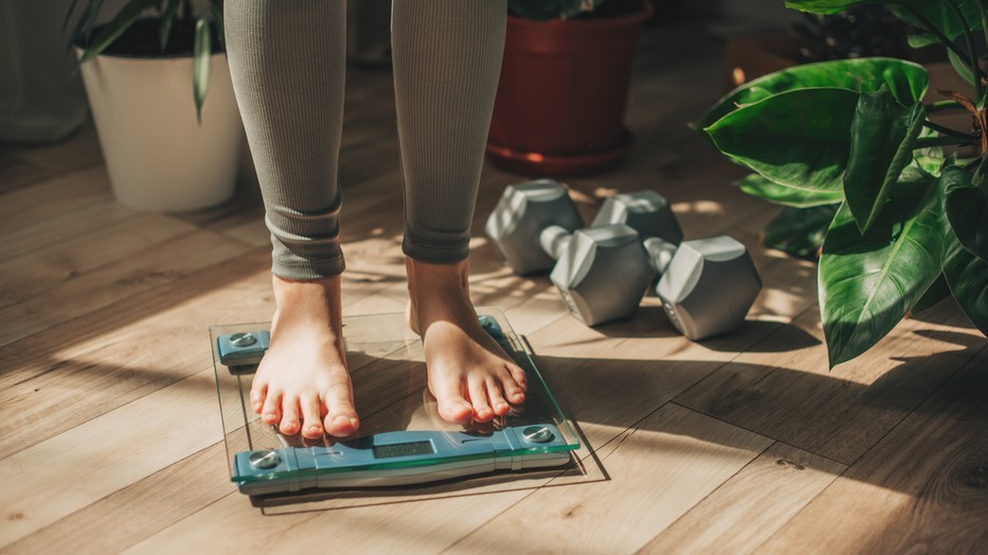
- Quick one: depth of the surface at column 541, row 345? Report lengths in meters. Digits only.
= 1.478
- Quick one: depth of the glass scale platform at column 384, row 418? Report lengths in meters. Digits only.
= 1.316
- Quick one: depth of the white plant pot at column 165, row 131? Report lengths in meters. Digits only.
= 1.717
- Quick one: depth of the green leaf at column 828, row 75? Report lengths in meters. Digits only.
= 1.454
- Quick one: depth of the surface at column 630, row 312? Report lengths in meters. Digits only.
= 1.523
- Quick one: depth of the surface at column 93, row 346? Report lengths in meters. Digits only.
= 1.441
